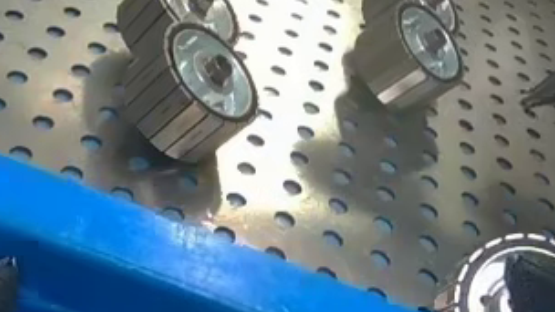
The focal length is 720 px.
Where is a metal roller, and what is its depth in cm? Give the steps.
Position in the image: (190, 93)
Edges: (140, 44), (232, 136)
Apparent span = √((232 - 140)² + (136 - 44)²) = 130 px
Actual span ≈ 3.9 cm
Distance = focal length · actual span / apparent span = 720 · 3.9 / 130 = 21.6 cm
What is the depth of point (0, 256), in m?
0.103
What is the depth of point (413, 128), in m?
0.278
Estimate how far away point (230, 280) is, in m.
0.103
